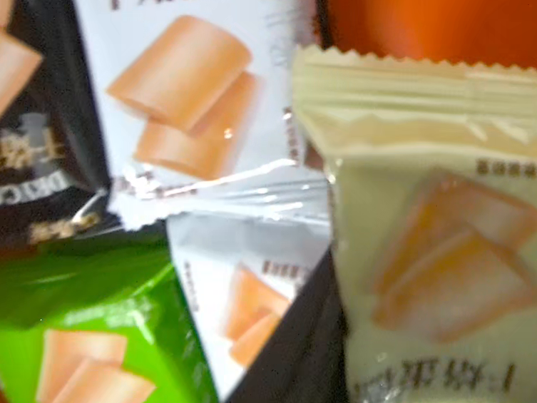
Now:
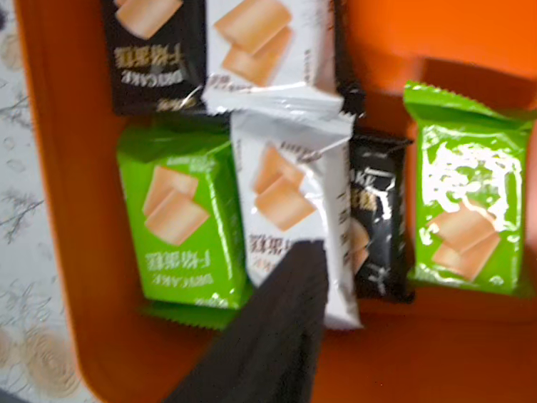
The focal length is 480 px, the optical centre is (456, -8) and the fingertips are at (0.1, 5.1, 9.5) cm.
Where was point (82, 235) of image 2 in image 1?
out of view
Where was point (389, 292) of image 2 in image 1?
out of view
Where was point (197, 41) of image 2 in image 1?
[82, 118]
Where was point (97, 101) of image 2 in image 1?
out of view
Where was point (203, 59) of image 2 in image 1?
[99, 147]
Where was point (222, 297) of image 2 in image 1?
out of view
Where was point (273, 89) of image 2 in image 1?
[235, 179]
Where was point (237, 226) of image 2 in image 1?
[204, 386]
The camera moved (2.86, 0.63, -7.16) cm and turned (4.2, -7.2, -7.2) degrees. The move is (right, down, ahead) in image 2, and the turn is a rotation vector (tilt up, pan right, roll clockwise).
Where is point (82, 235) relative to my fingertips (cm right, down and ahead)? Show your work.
Match in image 1: out of view, so can't triangulate
Depth ≈ 18.5 cm
Right of the camera ≈ -14.5 cm
Down from the camera ≈ 8.7 cm
From the fingertips = (right, down, depth) − fingertips = (-14.5, 8.7, 18.5) − (0.1, 5.1, 9.5) = (-14.6, 3.6, 9.0) cm
Between the fingers? no
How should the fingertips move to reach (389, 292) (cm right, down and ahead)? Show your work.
Match in image 1: out of view, so can't triangulate
Depth ≈ 19.6 cm
Right of the camera ≈ -2.8 cm
Down from the camera ≈ 11.4 cm
From the fingertips = (right, down, depth) − fingertips = (-2.8, 11.4, 19.6) − (0.1, 5.1, 9.5) = (-2.9, 6.3, 10.1) cm
Between the fingers? no
